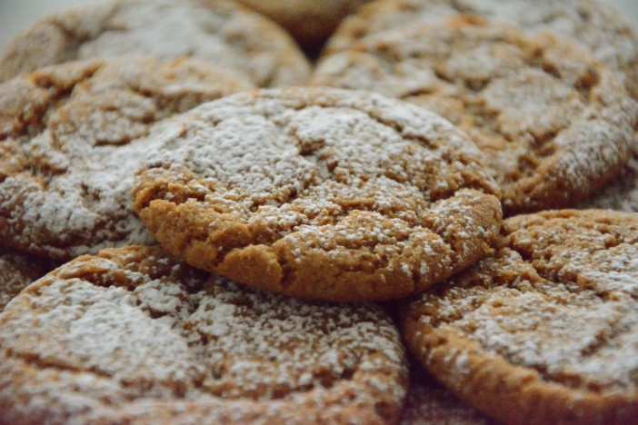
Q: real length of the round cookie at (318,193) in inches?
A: 2.7 inches.
